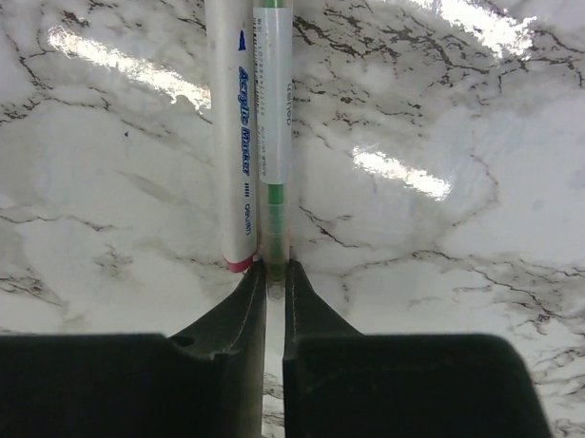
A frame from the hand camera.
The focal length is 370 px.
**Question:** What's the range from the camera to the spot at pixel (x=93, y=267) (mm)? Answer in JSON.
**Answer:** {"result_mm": 155}

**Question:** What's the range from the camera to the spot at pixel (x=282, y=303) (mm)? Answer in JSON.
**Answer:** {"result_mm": 162}

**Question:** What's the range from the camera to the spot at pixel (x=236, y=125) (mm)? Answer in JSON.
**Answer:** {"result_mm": 109}

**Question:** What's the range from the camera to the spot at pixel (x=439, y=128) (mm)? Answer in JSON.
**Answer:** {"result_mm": 119}

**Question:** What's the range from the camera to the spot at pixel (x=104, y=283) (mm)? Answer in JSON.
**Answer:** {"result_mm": 159}

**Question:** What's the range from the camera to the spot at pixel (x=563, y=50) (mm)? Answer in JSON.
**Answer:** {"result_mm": 106}

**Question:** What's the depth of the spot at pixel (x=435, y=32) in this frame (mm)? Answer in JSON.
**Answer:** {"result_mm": 104}

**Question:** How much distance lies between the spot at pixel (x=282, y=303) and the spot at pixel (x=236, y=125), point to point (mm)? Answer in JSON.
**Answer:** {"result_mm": 83}

